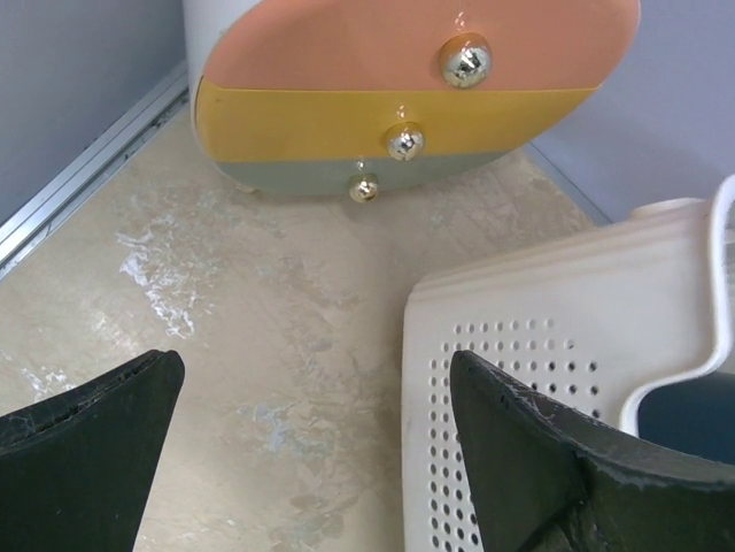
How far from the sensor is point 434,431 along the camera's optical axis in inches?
12.19

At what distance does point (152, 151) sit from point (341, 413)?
9.97 inches

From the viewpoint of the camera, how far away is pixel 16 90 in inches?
11.71

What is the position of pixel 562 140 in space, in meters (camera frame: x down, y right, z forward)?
(-0.131, 0.188, 0.492)

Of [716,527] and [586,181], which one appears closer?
[716,527]

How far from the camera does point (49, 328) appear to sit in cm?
33.2

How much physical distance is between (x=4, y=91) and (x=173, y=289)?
16.4 centimetres

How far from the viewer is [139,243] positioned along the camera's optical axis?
14.19 inches

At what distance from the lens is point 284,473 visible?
36.9 cm

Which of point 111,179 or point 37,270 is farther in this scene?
point 111,179

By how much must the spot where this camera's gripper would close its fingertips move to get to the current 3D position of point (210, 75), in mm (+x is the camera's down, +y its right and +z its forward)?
(-113, -52, 64)

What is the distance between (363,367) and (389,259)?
3.70 inches

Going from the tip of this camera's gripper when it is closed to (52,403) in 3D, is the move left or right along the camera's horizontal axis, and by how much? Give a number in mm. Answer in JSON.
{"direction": "left", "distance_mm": 46}

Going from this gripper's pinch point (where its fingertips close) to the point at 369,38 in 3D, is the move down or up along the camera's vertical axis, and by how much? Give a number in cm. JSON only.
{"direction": "up", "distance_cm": 12.2}

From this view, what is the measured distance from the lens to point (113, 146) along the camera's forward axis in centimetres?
38.2

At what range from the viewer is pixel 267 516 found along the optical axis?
36.1cm

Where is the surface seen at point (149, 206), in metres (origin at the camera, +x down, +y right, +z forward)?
(-0.053, -0.166, 0.367)

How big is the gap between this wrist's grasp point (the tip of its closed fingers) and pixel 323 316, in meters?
0.25

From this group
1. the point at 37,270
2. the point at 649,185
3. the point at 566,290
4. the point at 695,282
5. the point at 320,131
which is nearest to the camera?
the point at 695,282

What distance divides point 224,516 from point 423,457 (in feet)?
0.52

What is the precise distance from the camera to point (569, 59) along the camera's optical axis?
249mm

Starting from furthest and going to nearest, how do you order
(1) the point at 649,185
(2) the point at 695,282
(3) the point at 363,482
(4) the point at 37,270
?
(1) the point at 649,185 → (3) the point at 363,482 → (4) the point at 37,270 → (2) the point at 695,282

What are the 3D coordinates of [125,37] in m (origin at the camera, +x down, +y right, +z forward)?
(-0.172, -0.175, 0.345)

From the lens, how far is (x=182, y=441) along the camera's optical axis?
1.145 feet

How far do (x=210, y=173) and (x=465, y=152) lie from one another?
7.72 inches

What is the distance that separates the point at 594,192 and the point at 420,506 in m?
0.37
